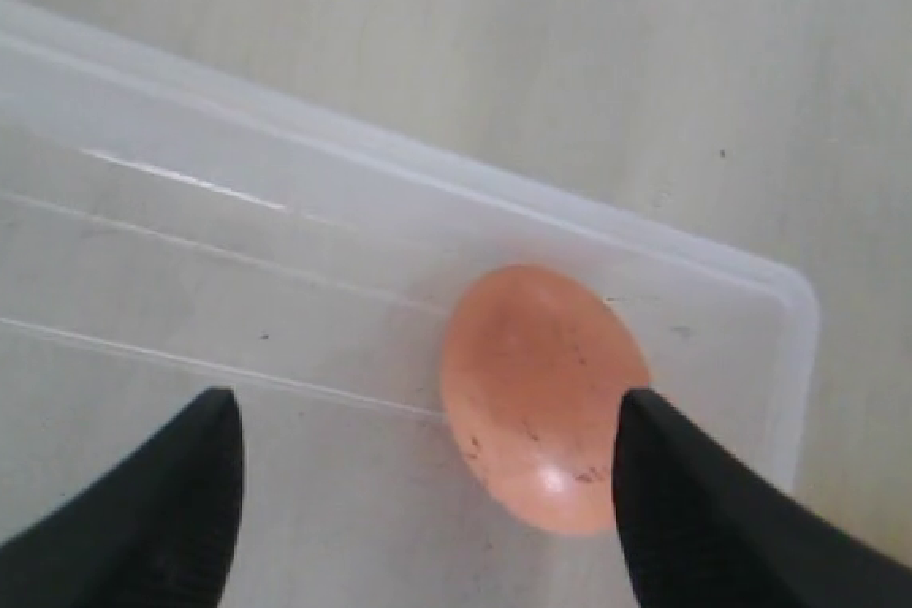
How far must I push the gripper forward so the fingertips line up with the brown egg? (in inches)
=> 1.4
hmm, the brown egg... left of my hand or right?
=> right
